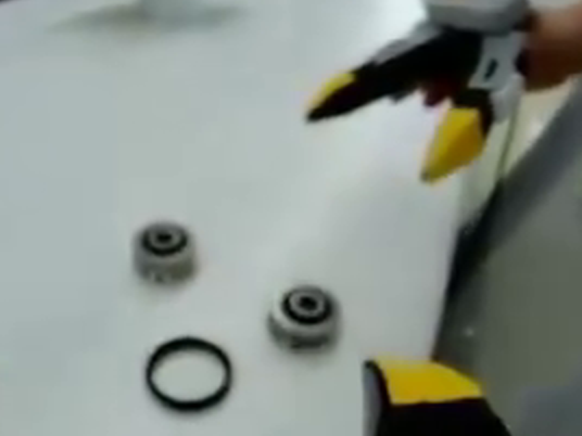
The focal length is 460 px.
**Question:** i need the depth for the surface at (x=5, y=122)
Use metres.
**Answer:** 0.426 m

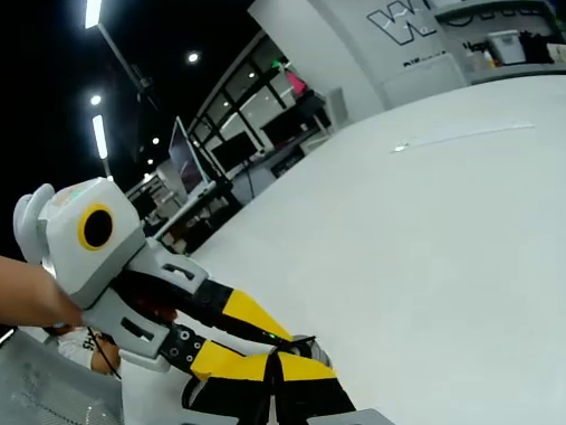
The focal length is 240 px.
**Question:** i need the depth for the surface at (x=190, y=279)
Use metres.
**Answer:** 0.153 m

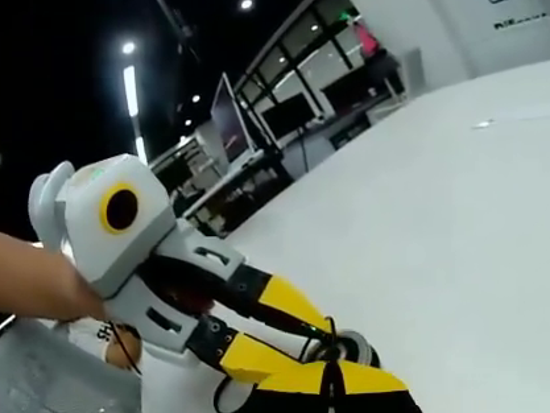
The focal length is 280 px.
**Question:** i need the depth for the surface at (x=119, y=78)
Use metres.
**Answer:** 2.602 m

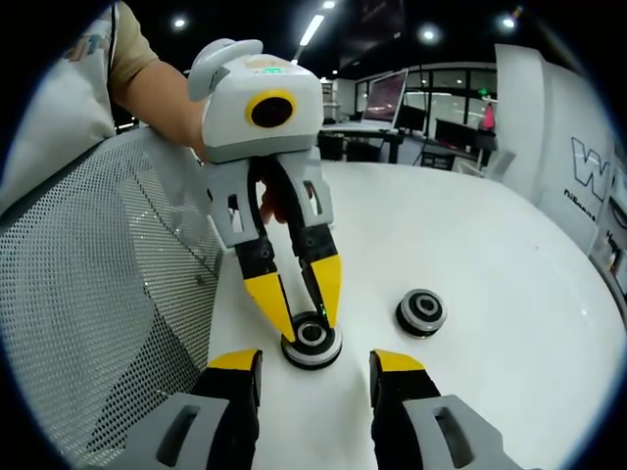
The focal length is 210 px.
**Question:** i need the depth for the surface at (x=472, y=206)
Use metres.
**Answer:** 0.390 m

